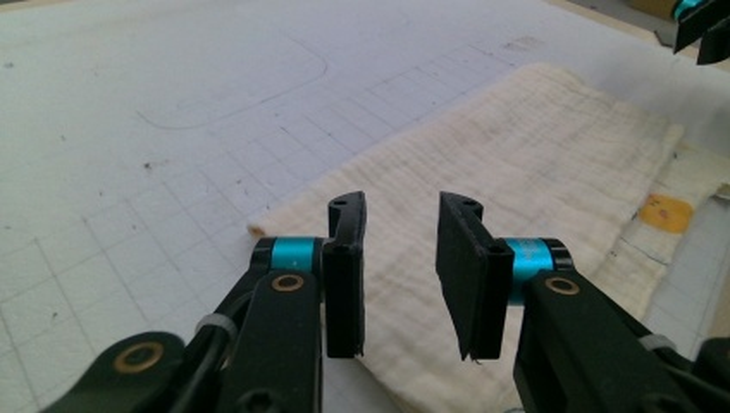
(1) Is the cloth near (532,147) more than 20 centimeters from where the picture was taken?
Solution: Yes
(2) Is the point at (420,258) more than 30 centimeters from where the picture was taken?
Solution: No
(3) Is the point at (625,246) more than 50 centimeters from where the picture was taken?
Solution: No
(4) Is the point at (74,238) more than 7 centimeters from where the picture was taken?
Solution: Yes
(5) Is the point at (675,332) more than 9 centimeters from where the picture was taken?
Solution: Yes
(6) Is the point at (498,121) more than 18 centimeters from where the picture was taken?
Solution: Yes
